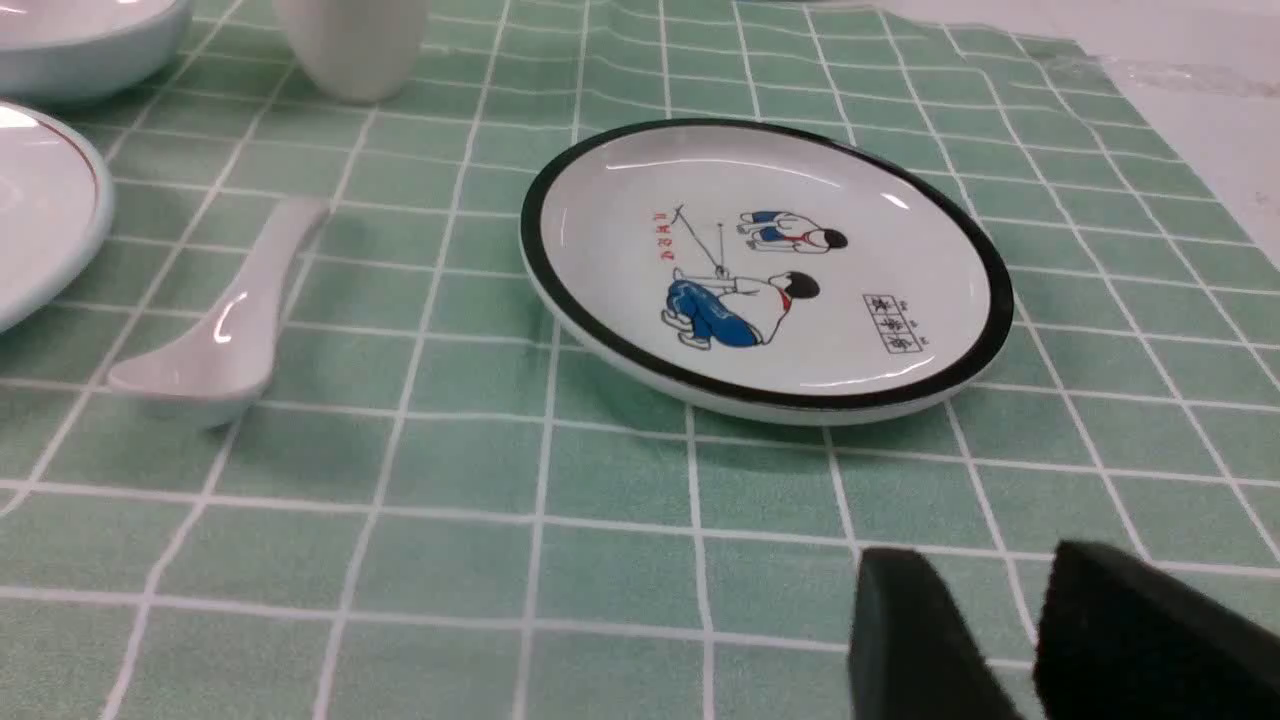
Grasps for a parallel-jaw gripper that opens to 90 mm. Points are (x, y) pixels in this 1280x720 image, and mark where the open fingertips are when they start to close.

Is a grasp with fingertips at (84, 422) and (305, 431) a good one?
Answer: No

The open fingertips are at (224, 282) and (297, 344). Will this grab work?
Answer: No

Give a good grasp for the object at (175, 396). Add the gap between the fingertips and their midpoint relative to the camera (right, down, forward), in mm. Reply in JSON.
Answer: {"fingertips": [[197, 300], [322, 324]], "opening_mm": 44, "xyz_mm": [-140, -22, 320]}

